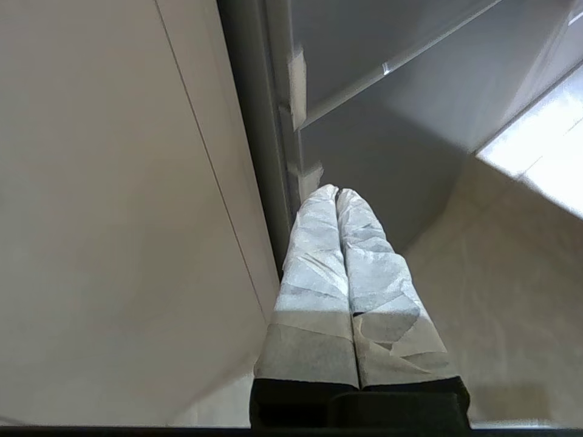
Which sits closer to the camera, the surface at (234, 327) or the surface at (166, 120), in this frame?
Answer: surface at (166, 120)
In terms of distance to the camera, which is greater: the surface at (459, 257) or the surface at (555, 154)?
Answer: surface at (555, 154)
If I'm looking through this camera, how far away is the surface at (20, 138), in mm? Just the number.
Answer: 424
